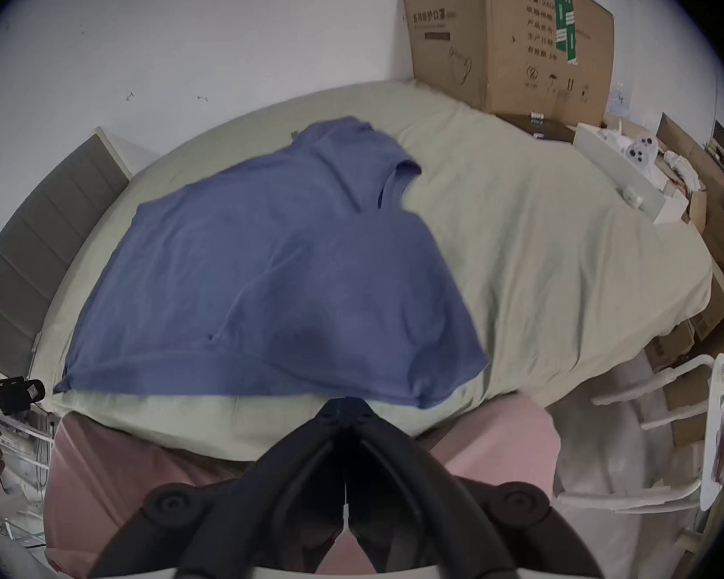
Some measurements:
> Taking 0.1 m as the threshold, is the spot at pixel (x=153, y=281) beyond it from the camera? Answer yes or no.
yes
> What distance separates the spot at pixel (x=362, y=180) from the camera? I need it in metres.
0.328 m
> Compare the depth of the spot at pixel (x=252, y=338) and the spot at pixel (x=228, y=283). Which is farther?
the spot at pixel (x=228, y=283)
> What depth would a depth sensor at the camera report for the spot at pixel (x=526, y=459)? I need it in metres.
0.133 m
